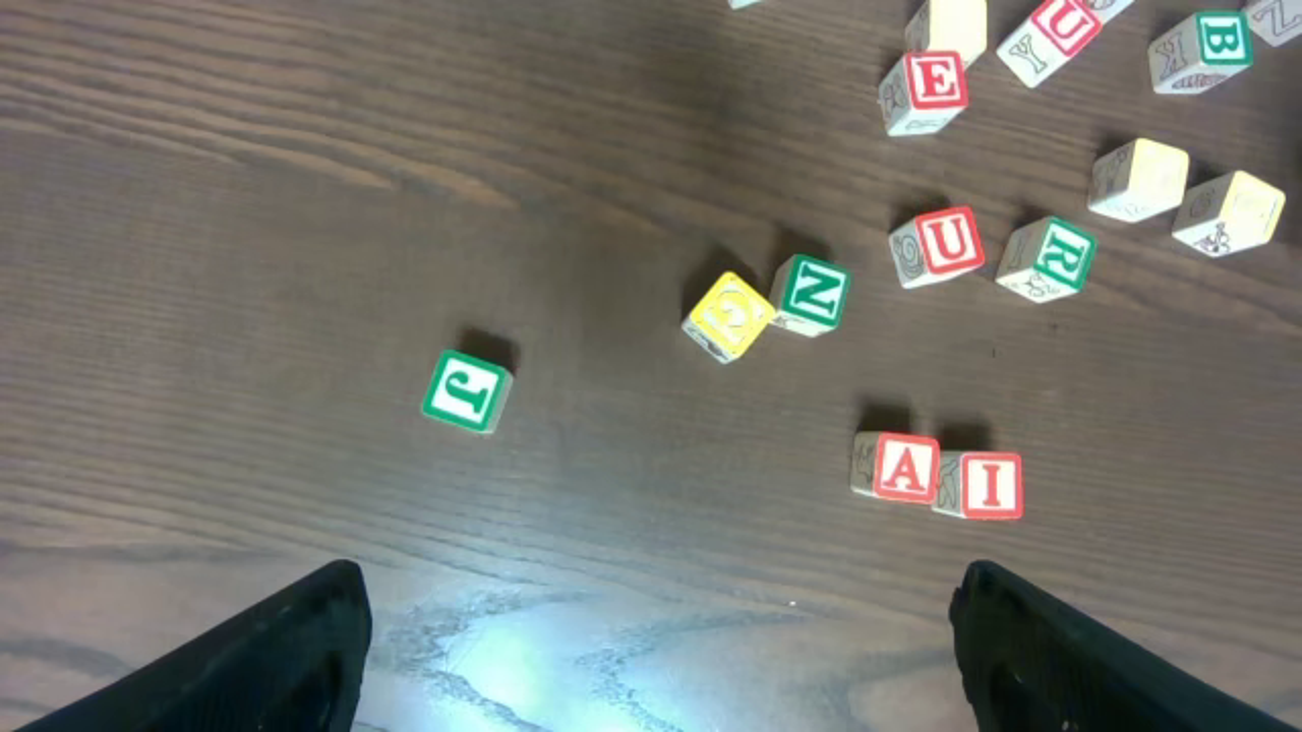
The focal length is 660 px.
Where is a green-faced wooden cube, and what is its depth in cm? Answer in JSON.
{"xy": [472, 383], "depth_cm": 29.0}
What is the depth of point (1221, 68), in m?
0.346
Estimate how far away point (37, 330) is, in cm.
30.5
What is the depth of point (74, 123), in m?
0.315
